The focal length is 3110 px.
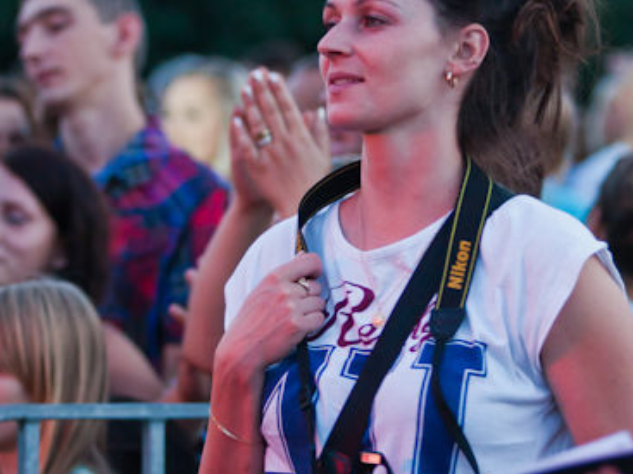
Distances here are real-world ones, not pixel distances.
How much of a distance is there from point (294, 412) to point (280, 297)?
209 millimetres

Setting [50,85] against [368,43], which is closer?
[368,43]

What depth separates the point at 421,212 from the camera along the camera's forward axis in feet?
18.9

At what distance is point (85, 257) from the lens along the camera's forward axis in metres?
9.25

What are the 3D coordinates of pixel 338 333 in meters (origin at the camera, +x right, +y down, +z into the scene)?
(0.04, 0.17, 5.64)

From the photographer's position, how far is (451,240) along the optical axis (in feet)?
18.4

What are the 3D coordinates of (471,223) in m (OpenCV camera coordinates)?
(0.28, -0.03, 5.64)

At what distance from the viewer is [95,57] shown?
10988 millimetres

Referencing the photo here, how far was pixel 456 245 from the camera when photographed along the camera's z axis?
5597mm

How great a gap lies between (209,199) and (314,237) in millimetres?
3722

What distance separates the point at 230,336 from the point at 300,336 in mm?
169

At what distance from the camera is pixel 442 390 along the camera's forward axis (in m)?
5.32

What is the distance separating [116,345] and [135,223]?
1.30m

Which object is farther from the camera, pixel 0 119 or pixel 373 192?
pixel 0 119

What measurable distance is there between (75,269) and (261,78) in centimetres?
200

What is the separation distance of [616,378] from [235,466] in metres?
0.76

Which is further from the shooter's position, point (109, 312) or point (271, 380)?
point (109, 312)

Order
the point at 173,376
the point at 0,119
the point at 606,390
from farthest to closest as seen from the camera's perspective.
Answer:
the point at 0,119 → the point at 173,376 → the point at 606,390

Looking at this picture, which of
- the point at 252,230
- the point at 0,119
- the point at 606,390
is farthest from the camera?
the point at 0,119

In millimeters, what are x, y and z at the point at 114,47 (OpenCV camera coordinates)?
(-724, -681, 11177)

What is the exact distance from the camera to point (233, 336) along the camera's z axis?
18.5 ft

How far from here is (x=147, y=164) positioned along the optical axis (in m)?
10.2

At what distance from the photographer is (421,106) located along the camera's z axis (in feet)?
19.1
